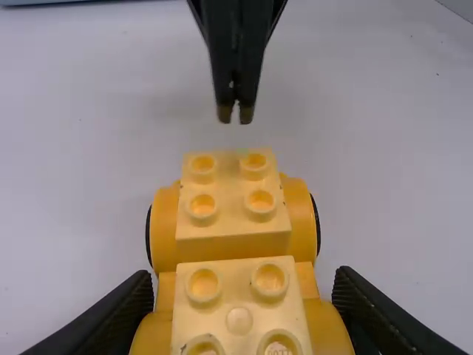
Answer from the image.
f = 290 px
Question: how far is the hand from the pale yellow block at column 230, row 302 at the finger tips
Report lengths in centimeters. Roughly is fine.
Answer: 3 centimeters

